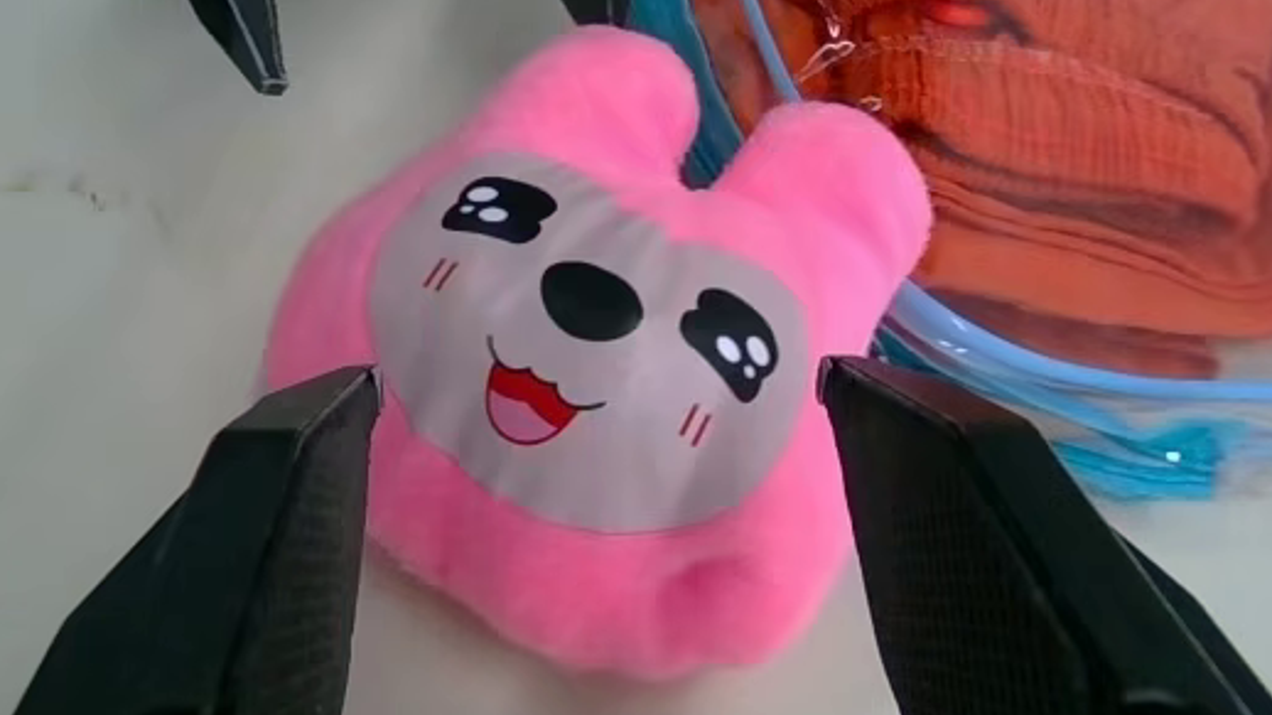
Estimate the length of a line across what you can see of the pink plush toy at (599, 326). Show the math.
Actual size ≈ 9.4 cm
Edges: (495, 626), (687, 74)
Size in the image = √((687 − 495)² + (626 − 74)²) = 584 px
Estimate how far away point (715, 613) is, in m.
0.129
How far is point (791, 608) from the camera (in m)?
0.129
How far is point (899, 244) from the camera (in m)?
0.151
